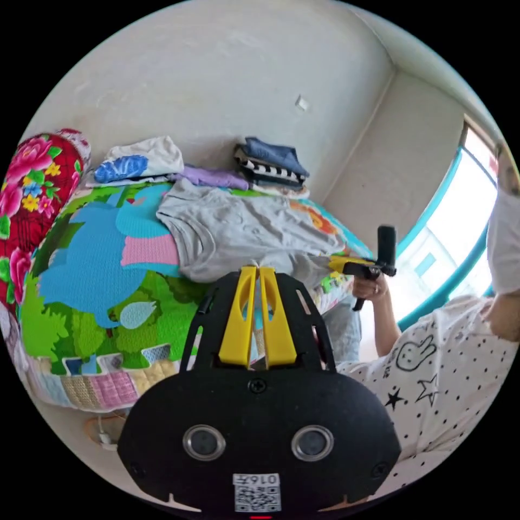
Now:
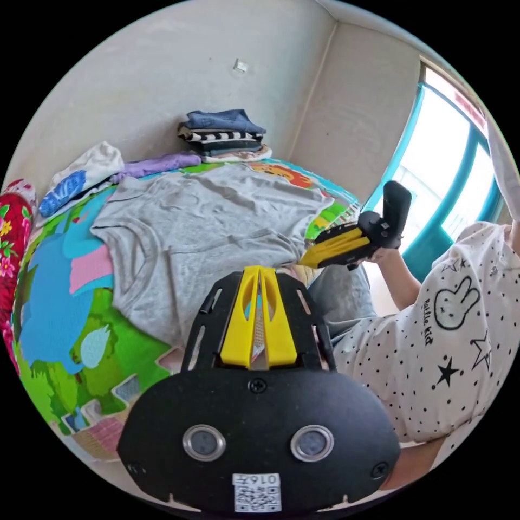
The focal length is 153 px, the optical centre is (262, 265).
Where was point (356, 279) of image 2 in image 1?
[350, 328]
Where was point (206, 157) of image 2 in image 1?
[253, 185]
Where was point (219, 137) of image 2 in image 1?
[268, 171]
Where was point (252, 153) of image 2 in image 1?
[292, 191]
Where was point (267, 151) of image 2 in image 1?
[305, 193]
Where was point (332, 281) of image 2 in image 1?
[329, 324]
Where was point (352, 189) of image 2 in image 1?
[371, 245]
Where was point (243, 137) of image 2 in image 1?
[289, 176]
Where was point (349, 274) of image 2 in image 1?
[346, 321]
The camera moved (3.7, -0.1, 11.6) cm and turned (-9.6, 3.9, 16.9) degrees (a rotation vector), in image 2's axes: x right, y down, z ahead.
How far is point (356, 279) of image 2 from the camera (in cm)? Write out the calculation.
Match in image 1: (350, 328)
Lens distortion: too large to triangulate
Depth by eye ≈ 63.6 cm
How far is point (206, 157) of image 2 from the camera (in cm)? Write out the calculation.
Match in image 1: (253, 185)
Lens distortion: too large to triangulate
Depth by eye ≈ 77.6 cm
